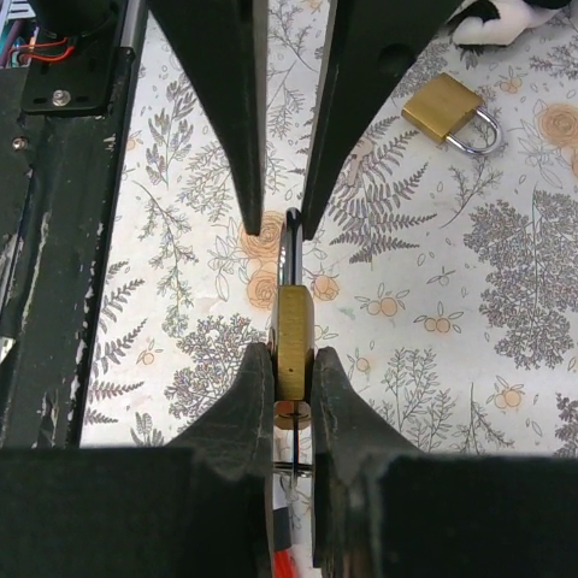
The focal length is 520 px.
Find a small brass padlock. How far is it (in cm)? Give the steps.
Location: (446, 105)
Edge pixels: (418, 92), (499, 147)
Span in pixels = sqrt((499 - 418)**2 + (147 - 92)**2) = 98 px
Actual span ~ 7.2 cm
Depth = focal length * actual span / span in pixels = 520 * 7.2 / 98 = 38.2 cm
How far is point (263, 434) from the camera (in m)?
0.087
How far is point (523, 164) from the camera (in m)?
0.377
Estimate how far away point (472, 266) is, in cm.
35.2
